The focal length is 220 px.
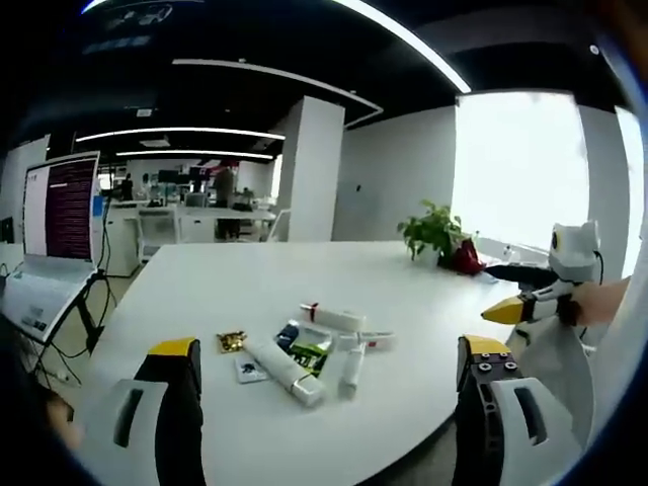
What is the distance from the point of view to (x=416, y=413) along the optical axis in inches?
9.08

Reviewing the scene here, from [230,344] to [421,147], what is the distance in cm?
315.2

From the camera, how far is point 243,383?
0.271 m

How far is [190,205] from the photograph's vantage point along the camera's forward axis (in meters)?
3.489

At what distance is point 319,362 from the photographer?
347mm

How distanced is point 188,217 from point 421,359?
244.5 centimetres

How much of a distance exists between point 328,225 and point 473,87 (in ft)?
9.864

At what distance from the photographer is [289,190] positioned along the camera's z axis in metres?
3.007

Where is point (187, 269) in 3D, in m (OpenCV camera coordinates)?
(-0.524, 0.102, 0.672)

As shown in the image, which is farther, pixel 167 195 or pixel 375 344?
pixel 167 195

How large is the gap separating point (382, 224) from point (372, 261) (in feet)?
7.857

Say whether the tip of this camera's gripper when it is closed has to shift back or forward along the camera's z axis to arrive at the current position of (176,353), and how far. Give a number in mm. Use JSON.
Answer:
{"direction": "back", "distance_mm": 51}

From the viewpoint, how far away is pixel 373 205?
351.7 cm

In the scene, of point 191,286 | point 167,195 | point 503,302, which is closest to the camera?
point 503,302

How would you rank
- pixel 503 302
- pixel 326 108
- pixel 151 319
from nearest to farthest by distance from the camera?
pixel 503 302 → pixel 151 319 → pixel 326 108

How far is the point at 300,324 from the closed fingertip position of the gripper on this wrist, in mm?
375

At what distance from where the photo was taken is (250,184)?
551.3 centimetres

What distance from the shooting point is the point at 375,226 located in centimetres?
348.5

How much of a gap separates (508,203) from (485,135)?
87.3 centimetres

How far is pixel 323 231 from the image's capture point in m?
3.319

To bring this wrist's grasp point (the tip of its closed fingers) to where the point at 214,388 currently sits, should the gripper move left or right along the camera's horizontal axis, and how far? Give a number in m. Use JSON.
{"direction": "left", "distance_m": 0.176}

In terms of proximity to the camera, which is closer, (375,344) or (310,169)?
(375,344)

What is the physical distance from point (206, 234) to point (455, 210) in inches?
117.45

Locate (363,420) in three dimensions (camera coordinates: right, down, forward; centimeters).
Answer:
(5.1, 25.5, 22.5)

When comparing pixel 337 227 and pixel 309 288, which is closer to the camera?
pixel 309 288

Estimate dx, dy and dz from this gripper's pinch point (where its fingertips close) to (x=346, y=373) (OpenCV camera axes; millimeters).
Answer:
(32, 160, 175)

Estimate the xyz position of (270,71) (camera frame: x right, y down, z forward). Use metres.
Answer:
(-0.753, -2.233, 2.064)
